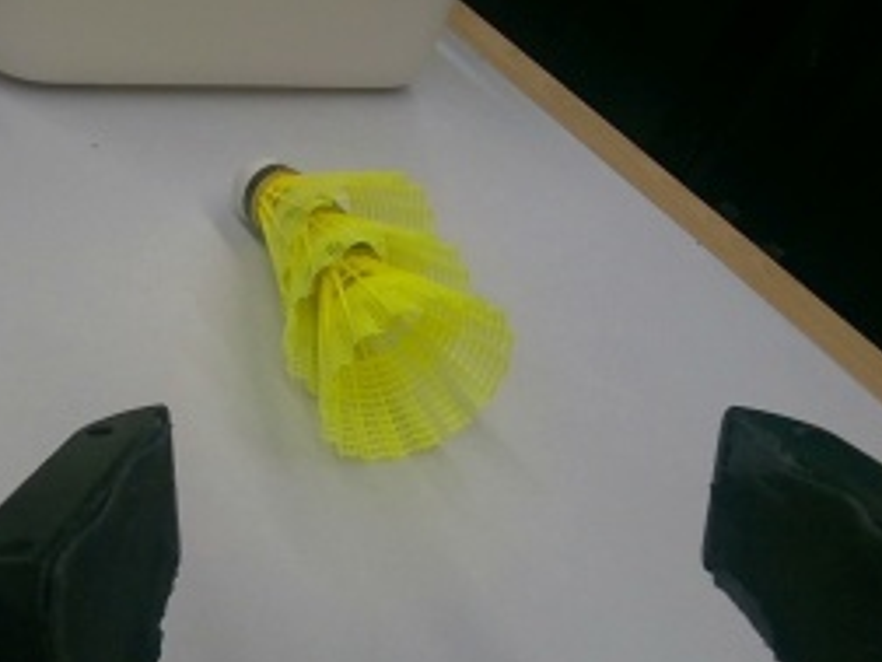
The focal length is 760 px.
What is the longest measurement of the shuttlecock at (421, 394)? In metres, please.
That's around 0.104 metres.

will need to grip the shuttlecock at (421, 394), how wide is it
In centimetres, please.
That'd be about 5.9 centimetres.

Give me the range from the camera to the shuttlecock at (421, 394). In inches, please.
The depth is 10.1 inches.

